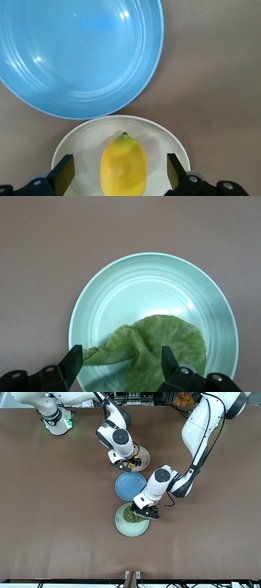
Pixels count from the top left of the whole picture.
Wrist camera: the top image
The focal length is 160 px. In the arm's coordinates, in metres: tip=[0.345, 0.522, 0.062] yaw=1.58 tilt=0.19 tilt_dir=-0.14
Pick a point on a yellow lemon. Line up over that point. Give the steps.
Yellow lemon: pixel (124, 167)
Where the gripper would land: (122, 142)
Error right in the image ≈ 0.003 m
Error up in the image ≈ -0.018 m
Image right, in the arm's axes = (cos(yaw), sin(yaw)) = (cos(1.58), sin(1.58)) = (-0.009, 1.000)
Image up, in the arm's axes = (-sin(yaw), cos(yaw)) = (-1.000, -0.009)
Move = error right × image right + error up × image up = 0.003 × (-0.009, 1.000) + (-0.018) × (-1.000, -0.009) = (0.018, 0.003) m
Target = tip + move = (0.345, 0.522) + (0.018, 0.003) = (0.363, 0.525) m
Distance to move = √(0.018² + 0.003²) = 0.018 m
Lined up before moving (within 0.02 m)? 0.018 < 0.02, so yes
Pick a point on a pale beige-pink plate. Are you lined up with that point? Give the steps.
Pale beige-pink plate: pixel (81, 139)
Where the gripper would land: (122, 142)
Error right in the image ≈ -0.060 m
Error up in the image ≈ -0.011 m
Image right, in the arm's axes = (cos(yaw), sin(yaw)) = (cos(1.58), sin(1.58)) = (-0.009, 1.000)
Image up, in the arm's axes = (-sin(yaw), cos(yaw)) = (-1.000, -0.009)
Move = error right × image right + error up × image up = -0.060 × (-0.009, 1.000) + (-0.011) × (-1.000, -0.009) = (0.012, -0.060) m
Target = tip + move = (0.345, 0.522) + (0.012, -0.060) = (0.357, 0.462) m
Distance to move = √(0.012² + (-0.060)²) = 0.061 m
Lined up (within 0.02 m)? 0.061 ≥ 0.02, so no
